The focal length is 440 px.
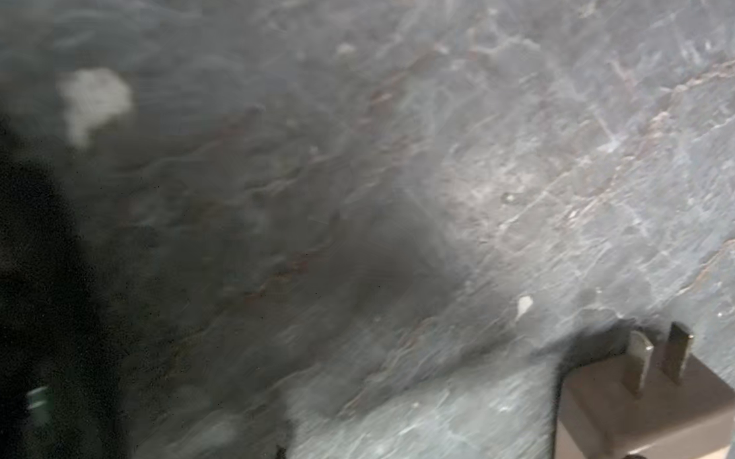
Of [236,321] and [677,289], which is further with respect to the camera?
[677,289]

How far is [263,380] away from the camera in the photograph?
0.313 feet

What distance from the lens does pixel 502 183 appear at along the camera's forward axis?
89 millimetres

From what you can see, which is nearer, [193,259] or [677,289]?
[193,259]

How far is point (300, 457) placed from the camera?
0.340 feet

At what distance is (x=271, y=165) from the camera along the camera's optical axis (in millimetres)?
81

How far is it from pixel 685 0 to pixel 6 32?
11.6cm

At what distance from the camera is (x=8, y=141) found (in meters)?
0.074

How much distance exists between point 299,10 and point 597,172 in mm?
68

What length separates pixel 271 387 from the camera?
96 mm

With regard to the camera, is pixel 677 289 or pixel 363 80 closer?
pixel 363 80

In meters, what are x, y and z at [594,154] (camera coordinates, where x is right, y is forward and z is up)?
(0.050, 0.091, 0.016)

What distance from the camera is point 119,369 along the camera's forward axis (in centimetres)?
8.9

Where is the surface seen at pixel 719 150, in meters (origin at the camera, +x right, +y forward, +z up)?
(0.088, 0.097, 0.019)

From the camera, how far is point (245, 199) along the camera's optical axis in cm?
8.2

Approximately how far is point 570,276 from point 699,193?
0.132ft

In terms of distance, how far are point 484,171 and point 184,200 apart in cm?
5.4

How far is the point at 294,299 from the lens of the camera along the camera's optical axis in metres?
0.090

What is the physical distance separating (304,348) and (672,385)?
92 mm

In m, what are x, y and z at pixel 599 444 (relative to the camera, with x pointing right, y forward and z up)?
(0.055, 0.095, -0.048)
